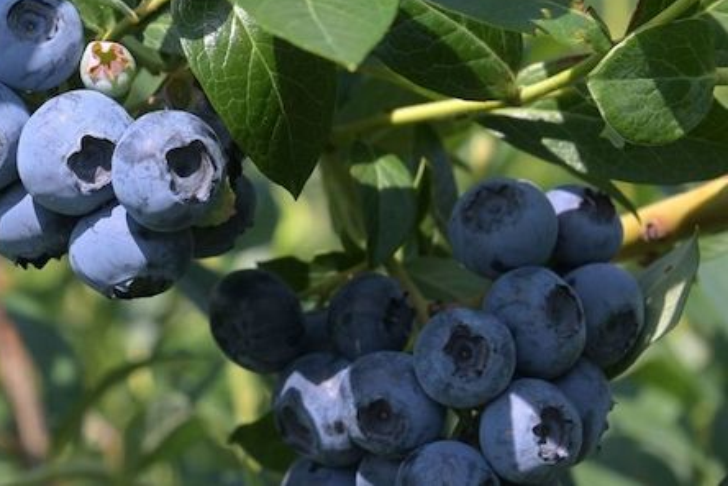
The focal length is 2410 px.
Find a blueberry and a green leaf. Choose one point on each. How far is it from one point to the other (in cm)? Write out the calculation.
Blueberry: at (71, 151), depth ≈ 31.2 cm
Green leaf: at (258, 84), depth ≈ 32.2 cm
Gap across the image ≈ 2.6 cm
Depth gap = 32.2 - 31.2 = 1.0 cm
Distance = sqrt(gap across the image^2 + depth gap^2) = sqrt(2.6^2 + 1.0^2) = 2.8 cm
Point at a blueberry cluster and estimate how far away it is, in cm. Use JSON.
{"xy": [50, 146], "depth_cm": 31.2}
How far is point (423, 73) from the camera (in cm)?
34.2
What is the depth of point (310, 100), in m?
0.329
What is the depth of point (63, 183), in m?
0.313
